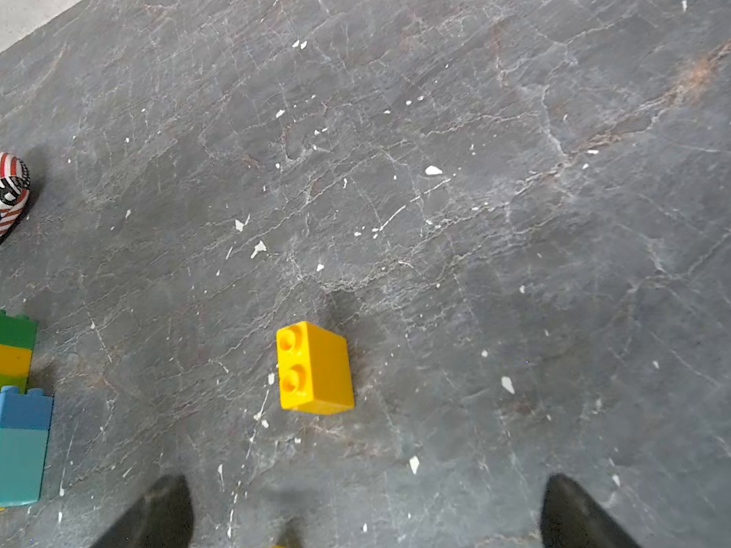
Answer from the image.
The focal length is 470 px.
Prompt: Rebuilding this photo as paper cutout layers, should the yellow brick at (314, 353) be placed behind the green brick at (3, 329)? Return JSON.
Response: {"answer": "no"}

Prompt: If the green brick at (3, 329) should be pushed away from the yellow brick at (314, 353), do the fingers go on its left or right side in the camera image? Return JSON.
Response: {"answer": "right"}

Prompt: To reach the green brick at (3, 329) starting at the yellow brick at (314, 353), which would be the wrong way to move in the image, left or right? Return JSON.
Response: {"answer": "right"}

